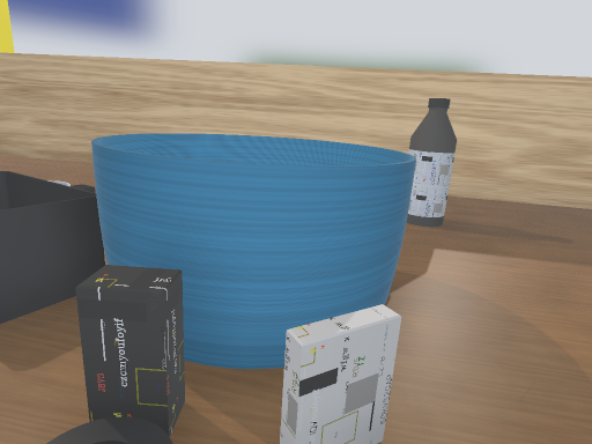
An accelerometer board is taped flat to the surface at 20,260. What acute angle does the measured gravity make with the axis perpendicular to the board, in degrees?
90 degrees.
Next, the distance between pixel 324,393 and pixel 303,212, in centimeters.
8.8 cm.
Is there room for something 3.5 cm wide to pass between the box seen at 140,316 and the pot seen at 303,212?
No.
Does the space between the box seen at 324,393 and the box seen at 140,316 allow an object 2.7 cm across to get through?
Yes.
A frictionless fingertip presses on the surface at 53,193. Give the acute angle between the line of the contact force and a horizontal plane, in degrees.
0 degrees.
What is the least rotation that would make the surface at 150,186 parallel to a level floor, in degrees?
90 degrees.
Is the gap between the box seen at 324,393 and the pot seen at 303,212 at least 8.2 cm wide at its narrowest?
No.
